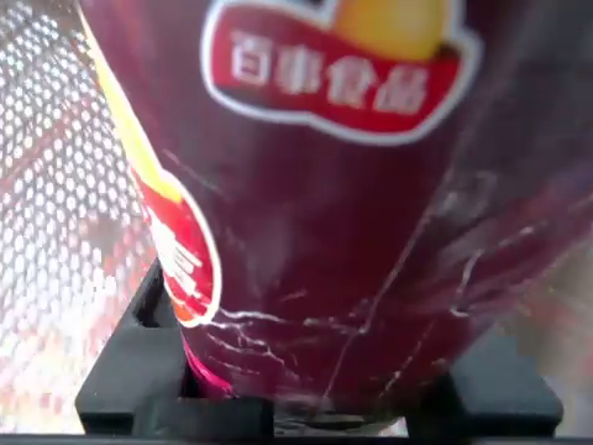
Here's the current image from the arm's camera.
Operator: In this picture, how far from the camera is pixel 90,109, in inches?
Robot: 12.3
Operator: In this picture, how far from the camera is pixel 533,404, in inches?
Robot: 2.9
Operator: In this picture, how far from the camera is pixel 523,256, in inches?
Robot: 2.0
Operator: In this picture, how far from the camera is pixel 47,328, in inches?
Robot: 10.2
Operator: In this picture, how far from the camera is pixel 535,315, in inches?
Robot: 9.2
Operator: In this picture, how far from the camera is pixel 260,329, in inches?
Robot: 2.2
